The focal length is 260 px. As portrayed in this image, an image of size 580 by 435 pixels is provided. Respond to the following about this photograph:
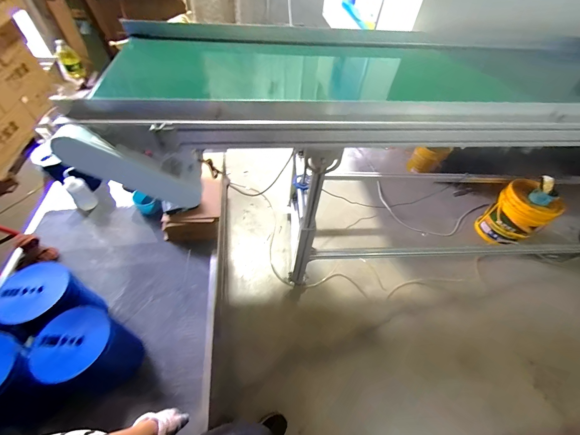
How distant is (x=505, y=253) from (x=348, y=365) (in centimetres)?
122.5

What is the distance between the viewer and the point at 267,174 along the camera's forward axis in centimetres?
202.9

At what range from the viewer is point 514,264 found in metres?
1.585

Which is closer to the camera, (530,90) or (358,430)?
(358,430)

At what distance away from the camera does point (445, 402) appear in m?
1.293

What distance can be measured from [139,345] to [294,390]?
2.378ft

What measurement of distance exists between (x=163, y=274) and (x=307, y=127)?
0.827 m

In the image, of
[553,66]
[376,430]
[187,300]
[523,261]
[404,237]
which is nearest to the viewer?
[187,300]

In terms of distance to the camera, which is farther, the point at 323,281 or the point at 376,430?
the point at 323,281

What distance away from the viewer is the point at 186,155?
2.366ft

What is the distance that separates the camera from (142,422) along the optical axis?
50.6 centimetres

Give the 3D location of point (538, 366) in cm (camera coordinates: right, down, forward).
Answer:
(130.3, 78.3, 137.7)

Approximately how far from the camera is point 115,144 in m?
0.672

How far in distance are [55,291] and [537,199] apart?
7.650 feet

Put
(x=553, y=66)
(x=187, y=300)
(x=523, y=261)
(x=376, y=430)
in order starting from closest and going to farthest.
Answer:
(x=187, y=300)
(x=376, y=430)
(x=553, y=66)
(x=523, y=261)

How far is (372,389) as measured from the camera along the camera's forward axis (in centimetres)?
119.8

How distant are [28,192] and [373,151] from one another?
2681 millimetres

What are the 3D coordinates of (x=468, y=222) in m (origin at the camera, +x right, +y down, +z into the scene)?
(1.291, 0.038, 1.902)

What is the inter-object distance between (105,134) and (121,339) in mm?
585

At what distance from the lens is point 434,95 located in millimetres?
1638

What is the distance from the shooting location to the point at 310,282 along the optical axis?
155.7cm

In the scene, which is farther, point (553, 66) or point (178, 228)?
point (553, 66)

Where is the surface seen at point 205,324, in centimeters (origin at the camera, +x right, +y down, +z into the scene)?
(-30.6, 38.5, 95.0)
